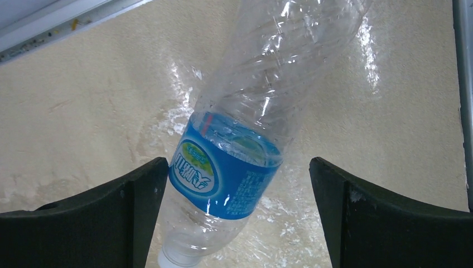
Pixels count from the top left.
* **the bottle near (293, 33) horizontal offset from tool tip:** 0.035 metres to the right
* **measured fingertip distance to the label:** 0.029 metres
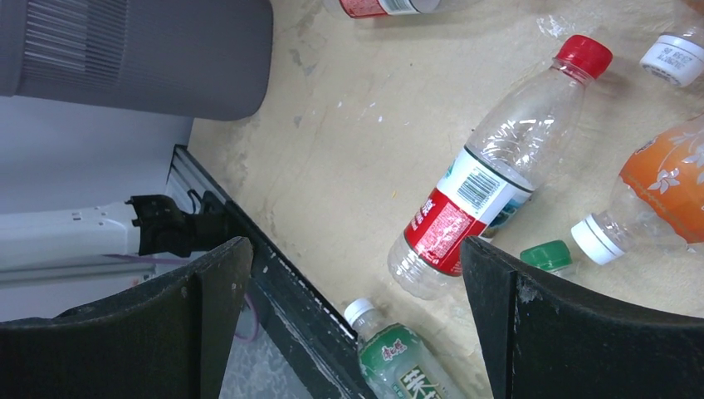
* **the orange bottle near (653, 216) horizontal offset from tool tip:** 0.167 metres to the right
